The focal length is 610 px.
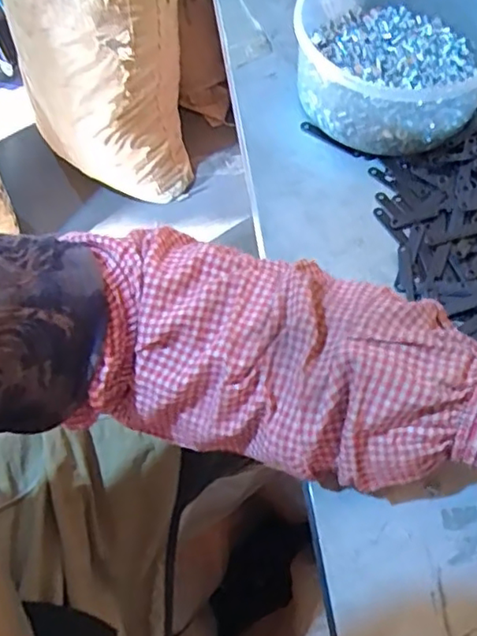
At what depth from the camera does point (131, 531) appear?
0.544 m

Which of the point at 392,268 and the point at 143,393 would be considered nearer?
the point at 143,393

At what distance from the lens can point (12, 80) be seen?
1.523m

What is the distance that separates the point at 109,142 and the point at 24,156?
0.407 m

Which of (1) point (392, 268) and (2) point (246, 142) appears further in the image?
(2) point (246, 142)

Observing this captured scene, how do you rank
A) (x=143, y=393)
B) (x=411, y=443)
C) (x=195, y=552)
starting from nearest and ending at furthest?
(x=411, y=443)
(x=143, y=393)
(x=195, y=552)

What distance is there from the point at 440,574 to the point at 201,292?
7.94 inches

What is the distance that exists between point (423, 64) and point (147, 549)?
18.33 inches

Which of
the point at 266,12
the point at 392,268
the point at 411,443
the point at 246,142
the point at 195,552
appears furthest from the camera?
the point at 195,552

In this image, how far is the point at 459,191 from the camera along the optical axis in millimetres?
419

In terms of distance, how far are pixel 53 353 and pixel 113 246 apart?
0.074m

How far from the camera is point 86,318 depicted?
0.308 meters

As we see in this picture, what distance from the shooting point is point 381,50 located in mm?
468

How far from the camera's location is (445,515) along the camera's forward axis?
0.342 metres

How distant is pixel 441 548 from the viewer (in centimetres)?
33.5

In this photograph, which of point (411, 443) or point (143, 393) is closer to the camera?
point (411, 443)

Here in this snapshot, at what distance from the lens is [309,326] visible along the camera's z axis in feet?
1.000

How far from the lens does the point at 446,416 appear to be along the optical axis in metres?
0.290

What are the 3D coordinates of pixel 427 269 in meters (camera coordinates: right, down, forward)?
(0.128, -0.033, 0.404)

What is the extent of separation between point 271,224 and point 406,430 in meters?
0.189

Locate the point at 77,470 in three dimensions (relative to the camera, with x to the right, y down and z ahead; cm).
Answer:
(-13.1, 12.6, 50.9)

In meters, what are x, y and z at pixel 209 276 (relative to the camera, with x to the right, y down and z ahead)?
(-0.015, -0.023, 0.332)

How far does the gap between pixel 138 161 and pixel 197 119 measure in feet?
0.910
